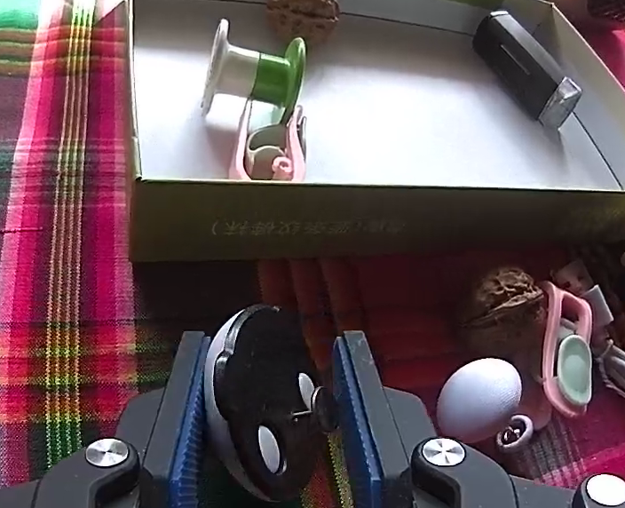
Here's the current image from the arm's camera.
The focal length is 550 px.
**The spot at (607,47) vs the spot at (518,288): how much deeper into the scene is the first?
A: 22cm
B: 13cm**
A

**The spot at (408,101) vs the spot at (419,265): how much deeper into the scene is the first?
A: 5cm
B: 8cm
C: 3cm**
A

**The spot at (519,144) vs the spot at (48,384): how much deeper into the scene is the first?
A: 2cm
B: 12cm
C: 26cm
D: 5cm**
B

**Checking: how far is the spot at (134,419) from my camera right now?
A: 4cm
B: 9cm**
B

